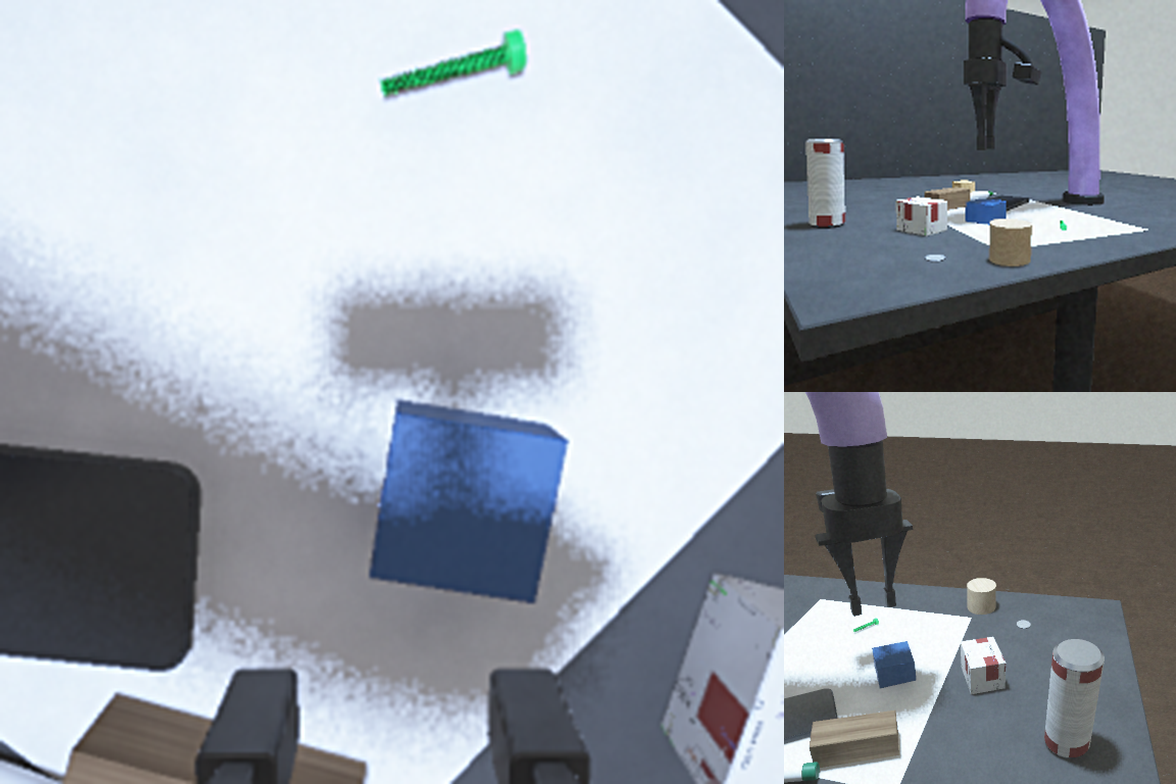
How much distance separates the camera from the bolt seen at (461, 64)? Answer: Its depth is about 8.3 inches.
How far is the block seen at (467, 502) from where the picture was taken? Answer: I'd estimate 7.8 inches.
Give the depth of the spot at pixel (445, 685) relative to the camera. Answer: 9.5 inches from the camera.
What's the distance from my viewpoint to the spot at pixel (21, 318)? Answer: Approximately 9.1 inches.
Tell me how far into the scene the spot at pixel (445, 316) sits, measured from the camera. Answer: About 8.9 inches from the camera.
Tell me the distance between the spot at pixel (548, 224) and the spot at pixel (445, 685). Answer: roughly 6.4 inches
Could you estimate how far the spot at pixel (304, 229) is from the camera? Answer: The spot at pixel (304, 229) sits about 8.9 inches away.
How far is the spot at pixel (548, 224) from me, looking through this camera? Answer: I'd estimate 8.8 inches.
